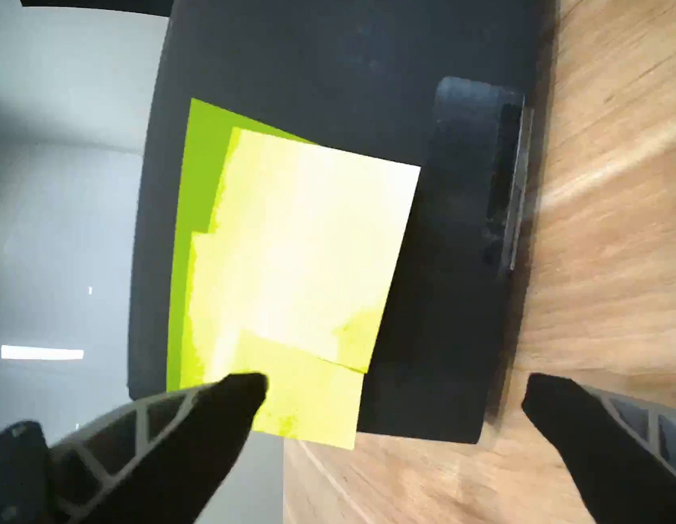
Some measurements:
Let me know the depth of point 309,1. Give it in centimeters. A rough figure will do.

I'd say 15cm.

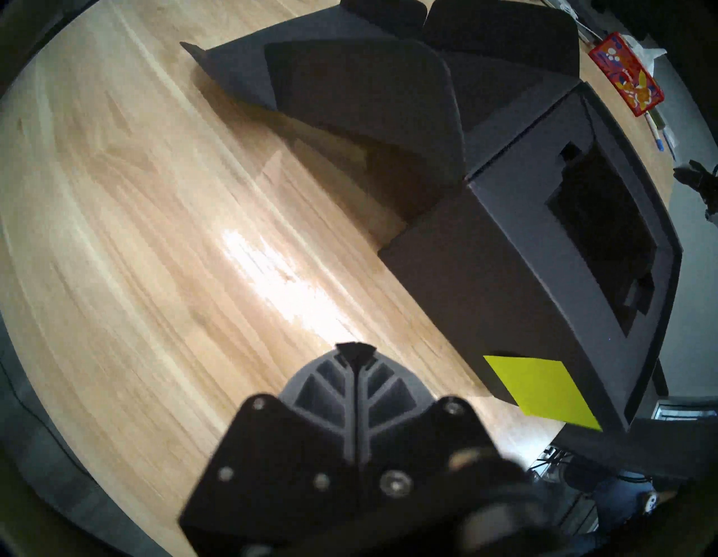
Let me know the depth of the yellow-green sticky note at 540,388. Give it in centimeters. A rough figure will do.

I'd say 21cm.

